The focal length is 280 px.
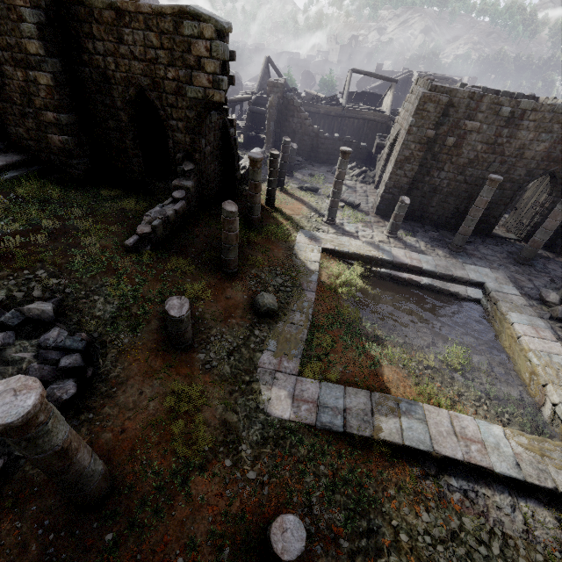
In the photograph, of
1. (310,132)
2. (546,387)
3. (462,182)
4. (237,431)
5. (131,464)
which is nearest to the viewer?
(131,464)

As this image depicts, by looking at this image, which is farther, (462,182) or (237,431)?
(462,182)

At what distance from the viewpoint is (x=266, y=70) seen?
31.9 meters

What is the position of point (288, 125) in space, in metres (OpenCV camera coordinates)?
(0.65, -13.54, 24.41)

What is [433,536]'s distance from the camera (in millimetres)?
5496

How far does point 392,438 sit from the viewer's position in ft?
21.8

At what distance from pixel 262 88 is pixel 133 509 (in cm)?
3673

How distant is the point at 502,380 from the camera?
9109 millimetres

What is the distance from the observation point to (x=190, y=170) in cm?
1156

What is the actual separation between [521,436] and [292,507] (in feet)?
19.9

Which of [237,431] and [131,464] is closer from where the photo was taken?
[131,464]

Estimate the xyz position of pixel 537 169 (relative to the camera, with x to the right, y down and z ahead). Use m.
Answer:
(13.54, -5.86, 14.81)

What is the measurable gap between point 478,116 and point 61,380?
63.6ft

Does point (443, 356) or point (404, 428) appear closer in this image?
point (404, 428)

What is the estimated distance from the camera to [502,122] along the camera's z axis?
45.7ft

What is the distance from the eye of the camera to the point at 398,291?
12.2 metres

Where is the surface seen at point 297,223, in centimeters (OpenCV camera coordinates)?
(86, -303, 1482)

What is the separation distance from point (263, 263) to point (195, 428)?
6697 mm

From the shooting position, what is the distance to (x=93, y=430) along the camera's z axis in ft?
18.7

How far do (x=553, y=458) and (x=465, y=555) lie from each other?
136 inches

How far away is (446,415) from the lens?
23.8 feet

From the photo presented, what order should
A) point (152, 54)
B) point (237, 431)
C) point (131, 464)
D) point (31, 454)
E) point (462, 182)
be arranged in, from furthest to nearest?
1. point (462, 182)
2. point (152, 54)
3. point (237, 431)
4. point (131, 464)
5. point (31, 454)

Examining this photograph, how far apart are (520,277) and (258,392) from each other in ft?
46.9
